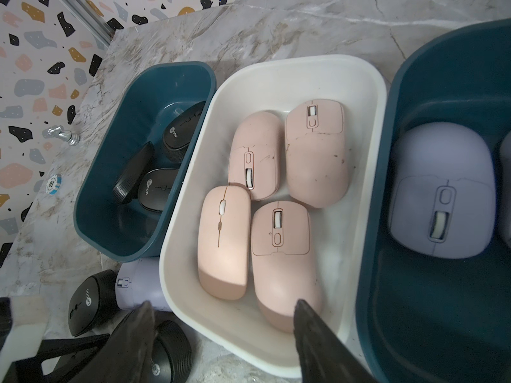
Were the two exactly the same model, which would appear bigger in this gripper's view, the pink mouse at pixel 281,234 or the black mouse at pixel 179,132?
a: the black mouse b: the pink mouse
b

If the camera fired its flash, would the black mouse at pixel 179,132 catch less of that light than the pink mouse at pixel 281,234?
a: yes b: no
a

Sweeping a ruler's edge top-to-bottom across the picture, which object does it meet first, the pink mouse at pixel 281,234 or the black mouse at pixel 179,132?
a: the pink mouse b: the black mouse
b

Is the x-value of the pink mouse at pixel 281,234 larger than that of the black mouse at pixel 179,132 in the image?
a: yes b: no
a

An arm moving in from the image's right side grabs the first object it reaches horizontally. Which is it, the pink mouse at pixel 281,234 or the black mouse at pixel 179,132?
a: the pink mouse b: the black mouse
a

